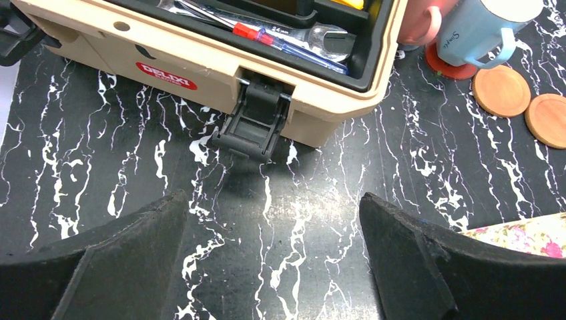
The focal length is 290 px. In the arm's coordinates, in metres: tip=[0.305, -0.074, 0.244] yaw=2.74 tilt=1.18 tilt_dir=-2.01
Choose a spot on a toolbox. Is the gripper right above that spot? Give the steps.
Toolbox: pixel (286, 97)
Spot straight below the gripper: (261, 229)
Offset right in the image ≈ 0.016 m
Offset up in the image ≈ 0.099 m
Image right, in the arm's axes = (cos(yaw), sin(yaw)) = (cos(2.74), sin(2.74)) = (-0.920, 0.391)
Image up, in the arm's axes = (-sin(yaw), cos(yaw)) = (-0.391, -0.920)
Move = offset right × image right + offset up × image up = 0.016 × (-0.920, 0.391) + 0.099 × (-0.391, -0.920) = (-0.053, -0.085) m
New position = tip + move = (0.305, -0.074) + (-0.053, -0.085) = (0.252, -0.159) m
Distance to move = √((-0.053)² + (-0.085)²) = 0.100 m
Lined up (within 0.02 m)? 0.100 ≥ 0.02, so no
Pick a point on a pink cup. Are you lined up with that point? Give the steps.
Pink cup: pixel (417, 27)
Spot straight below the gripper: (261, 229)
Offset right in the image ≈ 0.208 m
Offset up in the image ≈ 0.269 m
Image right, in the arm's axes = (cos(yaw), sin(yaw)) = (cos(2.74), sin(2.74)) = (-0.920, 0.391)
Image up, in the arm's axes = (-sin(yaw), cos(yaw)) = (-0.391, -0.920)
Move = offset right × image right + offset up × image up = 0.208 × (-0.920, 0.391) + 0.269 × (-0.391, -0.920) = (-0.297, -0.166) m
New position = tip + move = (0.305, -0.074) + (-0.297, -0.166) = (0.008, -0.240) m
Distance to move = √((-0.297)² + (-0.166)²) = 0.340 m
Lined up (within 0.02 m)? 0.340 ≥ 0.02, so no
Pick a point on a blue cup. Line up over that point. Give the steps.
Blue cup: pixel (482, 25)
Spot straight below the gripper: (261, 229)
Offset right in the image ≈ 0.273 m
Offset up in the image ≈ 0.247 m
Image right, in the arm's axes = (cos(yaw), sin(yaw)) = (cos(2.74), sin(2.74)) = (-0.920, 0.391)
Image up, in the arm's axes = (-sin(yaw), cos(yaw)) = (-0.391, -0.920)
Move = offset right × image right + offset up × image up = 0.273 × (-0.920, 0.391) + 0.247 × (-0.391, -0.920) = (-0.348, -0.120) m
New position = tip + move = (0.305, -0.074) + (-0.348, -0.120) = (-0.043, -0.194) m
Distance to move = √((-0.348)² + (-0.120)²) = 0.368 m
Lined up before the move (within 0.02 m)? 0.368 ≥ 0.02, so no
